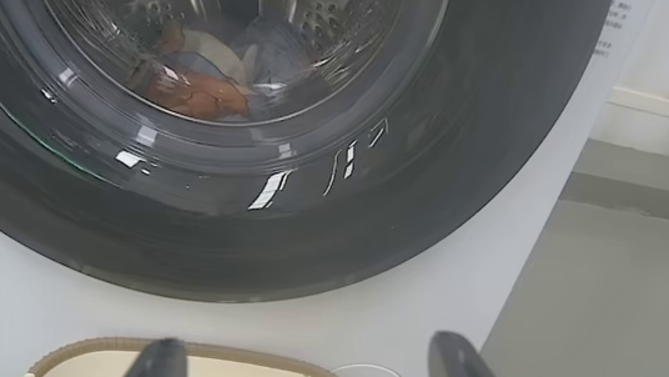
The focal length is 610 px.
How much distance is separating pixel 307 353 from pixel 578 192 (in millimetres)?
924

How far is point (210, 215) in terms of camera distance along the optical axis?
0.429 metres

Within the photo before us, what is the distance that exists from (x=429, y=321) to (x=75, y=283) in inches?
11.91

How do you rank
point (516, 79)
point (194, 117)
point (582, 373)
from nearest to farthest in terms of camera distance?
point (516, 79) → point (194, 117) → point (582, 373)

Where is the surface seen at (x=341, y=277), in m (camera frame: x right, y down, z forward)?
(0.005, 0.067, 0.443)

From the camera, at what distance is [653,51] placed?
1321 millimetres

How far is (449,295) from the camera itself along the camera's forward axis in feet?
1.731

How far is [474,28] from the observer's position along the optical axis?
382mm

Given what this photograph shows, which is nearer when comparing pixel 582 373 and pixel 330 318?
pixel 330 318

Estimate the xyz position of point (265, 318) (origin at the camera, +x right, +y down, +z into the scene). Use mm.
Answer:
(-60, 115, 523)

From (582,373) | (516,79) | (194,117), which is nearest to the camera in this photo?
(516,79)

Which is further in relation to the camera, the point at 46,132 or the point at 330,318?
the point at 330,318

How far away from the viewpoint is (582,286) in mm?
988

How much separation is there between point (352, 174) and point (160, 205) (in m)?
0.136

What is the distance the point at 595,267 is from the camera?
1.049 metres

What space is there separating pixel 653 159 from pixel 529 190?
1120 millimetres

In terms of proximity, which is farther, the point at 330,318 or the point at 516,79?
the point at 330,318

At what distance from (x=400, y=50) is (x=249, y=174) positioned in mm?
138

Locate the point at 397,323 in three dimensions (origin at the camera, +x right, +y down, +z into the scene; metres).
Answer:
(0.057, 0.123, 0.540)

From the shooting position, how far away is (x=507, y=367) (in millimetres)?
769

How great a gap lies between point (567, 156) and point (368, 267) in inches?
6.80

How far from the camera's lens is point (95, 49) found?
44.8 centimetres

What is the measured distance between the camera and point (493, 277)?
0.521m
